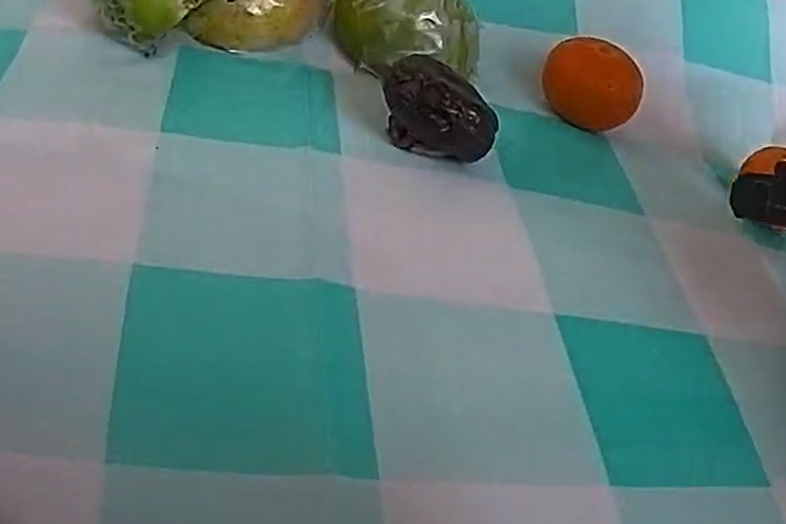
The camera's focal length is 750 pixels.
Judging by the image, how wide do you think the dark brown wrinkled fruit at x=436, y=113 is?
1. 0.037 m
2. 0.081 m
1. 0.037 m
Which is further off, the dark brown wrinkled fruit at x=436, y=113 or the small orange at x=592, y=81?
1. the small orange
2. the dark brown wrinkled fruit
1. the small orange
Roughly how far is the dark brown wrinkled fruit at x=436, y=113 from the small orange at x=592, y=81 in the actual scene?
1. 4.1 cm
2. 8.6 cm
2. 8.6 cm
